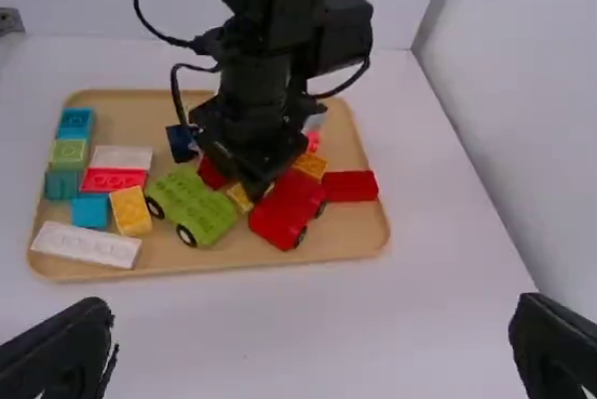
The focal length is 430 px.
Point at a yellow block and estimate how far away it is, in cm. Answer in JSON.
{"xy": [132, 211], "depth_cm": 43.8}
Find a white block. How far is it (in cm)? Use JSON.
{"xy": [84, 245], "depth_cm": 41.3}
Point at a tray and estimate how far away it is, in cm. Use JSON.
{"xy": [341, 242], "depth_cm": 48.5}
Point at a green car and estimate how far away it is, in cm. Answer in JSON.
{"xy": [195, 208], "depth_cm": 45.1}
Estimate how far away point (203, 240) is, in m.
0.432
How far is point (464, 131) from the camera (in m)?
0.670
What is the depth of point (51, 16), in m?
0.612
